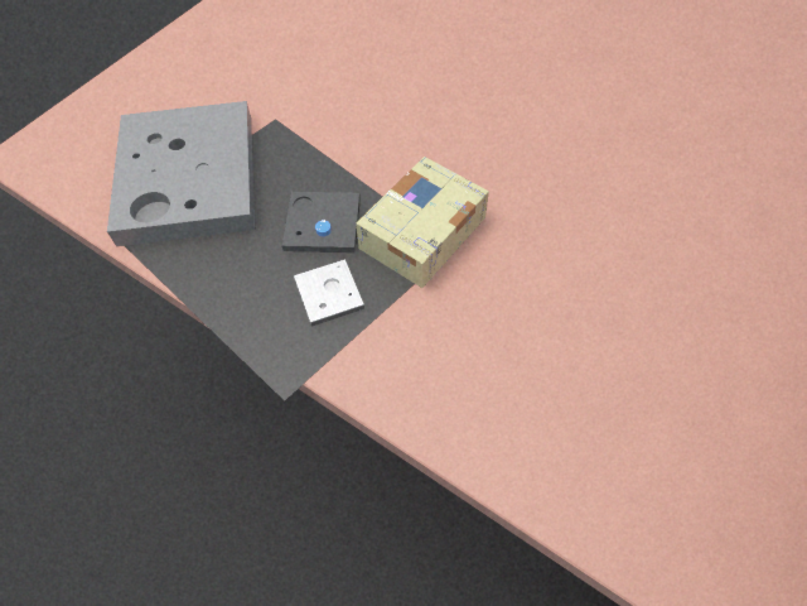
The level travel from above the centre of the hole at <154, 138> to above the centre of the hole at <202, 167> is 97 millimetres.
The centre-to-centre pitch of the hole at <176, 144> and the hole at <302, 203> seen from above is 206 millimetres.
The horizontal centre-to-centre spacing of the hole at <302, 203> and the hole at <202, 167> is 148 millimetres.
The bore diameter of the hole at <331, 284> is 21 millimetres.
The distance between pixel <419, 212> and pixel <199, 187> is 302 millimetres.
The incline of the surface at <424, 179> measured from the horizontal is 0°.
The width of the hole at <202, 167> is 18 millimetres.
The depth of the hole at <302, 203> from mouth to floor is 4 millimetres.
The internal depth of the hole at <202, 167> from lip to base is 3 millimetres.
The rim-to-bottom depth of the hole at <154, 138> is 10 millimetres.
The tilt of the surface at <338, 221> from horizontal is 0°.
